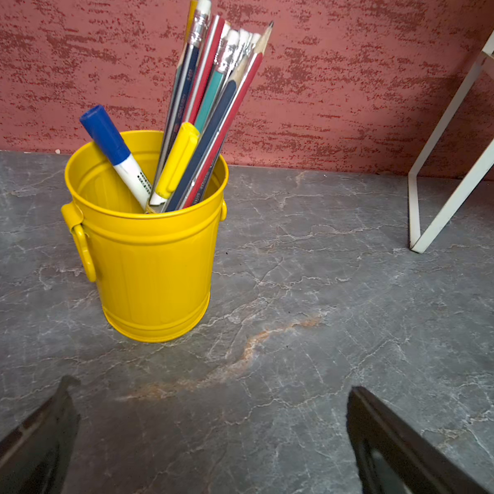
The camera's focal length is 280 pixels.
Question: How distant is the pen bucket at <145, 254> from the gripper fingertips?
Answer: approximately 0.080 m

